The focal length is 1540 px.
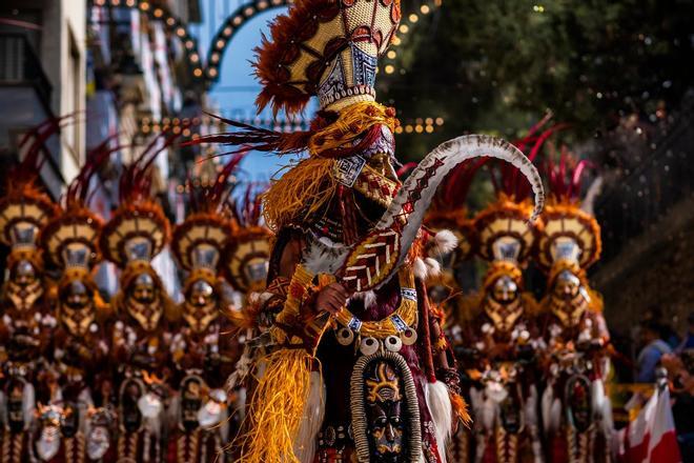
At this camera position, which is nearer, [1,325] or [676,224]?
[1,325]

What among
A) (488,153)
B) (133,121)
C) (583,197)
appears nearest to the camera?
(488,153)

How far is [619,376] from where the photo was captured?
1573 centimetres

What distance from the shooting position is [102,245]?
13648 millimetres

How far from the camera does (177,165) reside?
1275 inches

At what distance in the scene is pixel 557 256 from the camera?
13.1 meters

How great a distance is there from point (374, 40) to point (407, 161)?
15324mm

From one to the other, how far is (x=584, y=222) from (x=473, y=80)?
31.1 ft

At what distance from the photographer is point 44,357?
515 inches

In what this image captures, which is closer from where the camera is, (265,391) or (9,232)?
(265,391)

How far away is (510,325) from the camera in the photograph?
1316 centimetres

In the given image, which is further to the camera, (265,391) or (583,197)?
(583,197)

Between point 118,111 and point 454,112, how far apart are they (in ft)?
25.2

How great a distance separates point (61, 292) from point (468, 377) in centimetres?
359

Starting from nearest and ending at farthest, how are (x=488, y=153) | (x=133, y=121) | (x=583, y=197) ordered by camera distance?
(x=488, y=153), (x=583, y=197), (x=133, y=121)

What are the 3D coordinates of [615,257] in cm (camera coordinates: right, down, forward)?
(348, 33, 2000)

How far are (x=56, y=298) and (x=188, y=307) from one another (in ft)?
3.82

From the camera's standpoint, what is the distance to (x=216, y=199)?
43.7ft

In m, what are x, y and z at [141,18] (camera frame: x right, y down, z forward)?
(-4.39, -4.55, 32.97)

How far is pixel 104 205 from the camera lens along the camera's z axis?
25078mm

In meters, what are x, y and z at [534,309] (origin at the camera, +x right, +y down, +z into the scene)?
(1.63, 0.68, 13.38)

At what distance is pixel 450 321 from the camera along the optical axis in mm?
13406

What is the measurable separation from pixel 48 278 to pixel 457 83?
10.2m
